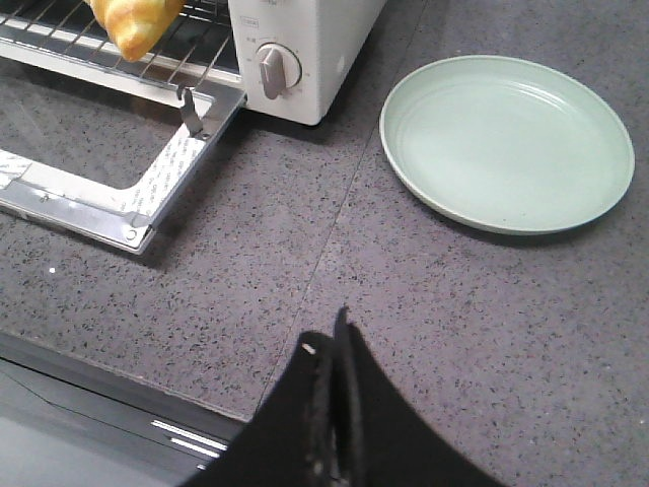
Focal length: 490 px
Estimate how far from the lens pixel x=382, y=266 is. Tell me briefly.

I'd say 35.2 cm.

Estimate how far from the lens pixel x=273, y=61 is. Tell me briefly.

I'd say 34.8 cm.

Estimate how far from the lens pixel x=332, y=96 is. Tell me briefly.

I'd say 40.4 cm.

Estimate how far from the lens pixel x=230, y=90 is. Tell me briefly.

I'd say 40.1 cm.

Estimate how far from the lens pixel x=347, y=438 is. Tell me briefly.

I'd say 8.1 cm.

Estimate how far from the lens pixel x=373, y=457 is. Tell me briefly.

I'd say 6.7 cm.

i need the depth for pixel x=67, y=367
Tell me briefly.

33.1 cm or so.

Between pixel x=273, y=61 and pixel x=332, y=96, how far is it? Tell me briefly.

That's roughly 7.0 cm.

